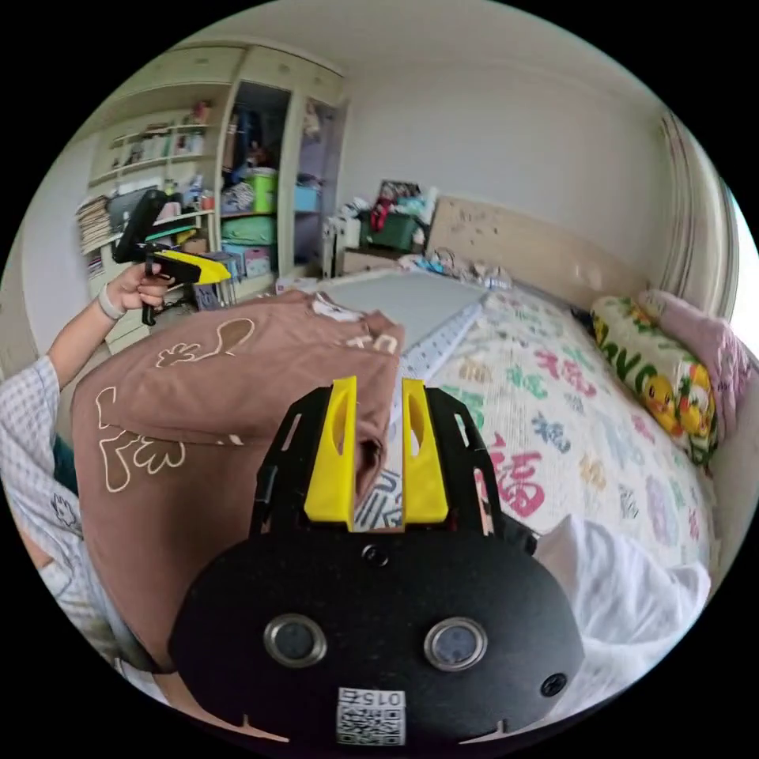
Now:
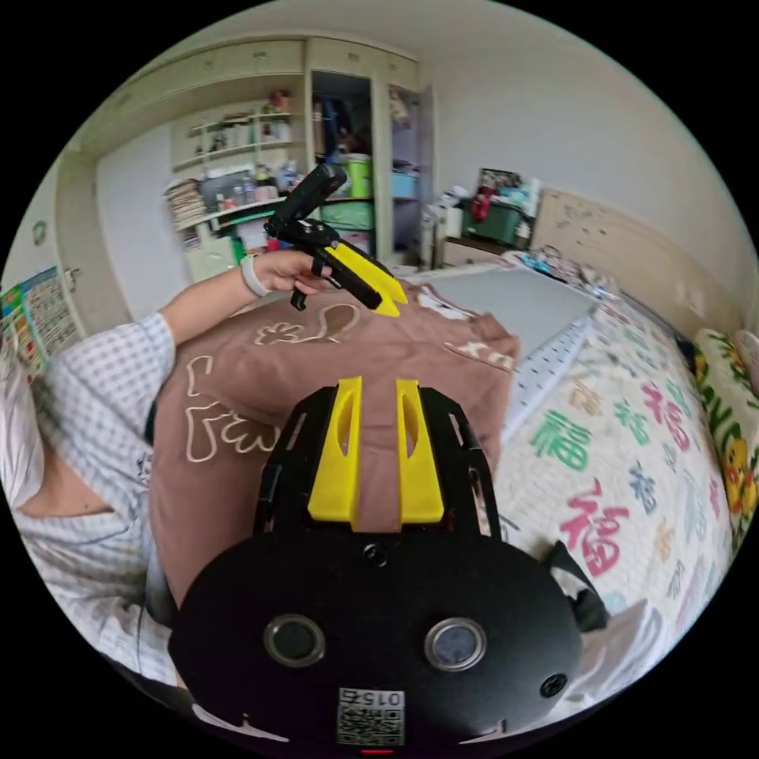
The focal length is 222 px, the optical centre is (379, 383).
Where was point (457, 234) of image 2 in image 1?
[356, 244]
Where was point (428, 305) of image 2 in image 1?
[321, 311]
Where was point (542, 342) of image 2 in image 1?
[431, 330]
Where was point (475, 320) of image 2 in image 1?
[365, 319]
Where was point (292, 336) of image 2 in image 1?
[191, 355]
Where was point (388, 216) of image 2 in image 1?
[290, 230]
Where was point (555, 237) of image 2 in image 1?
[449, 240]
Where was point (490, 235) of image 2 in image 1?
[387, 243]
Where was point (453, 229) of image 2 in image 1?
[352, 240]
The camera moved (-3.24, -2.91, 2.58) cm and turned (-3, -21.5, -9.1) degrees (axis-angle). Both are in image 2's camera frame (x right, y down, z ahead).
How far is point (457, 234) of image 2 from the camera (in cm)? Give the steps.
In image 1: (356, 244)
Lens distortion: too large to triangulate
Depth: about 160.4 cm
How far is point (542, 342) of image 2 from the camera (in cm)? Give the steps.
In image 1: (431, 330)
Lens distortion: too large to triangulate
Depth: about 43.5 cm
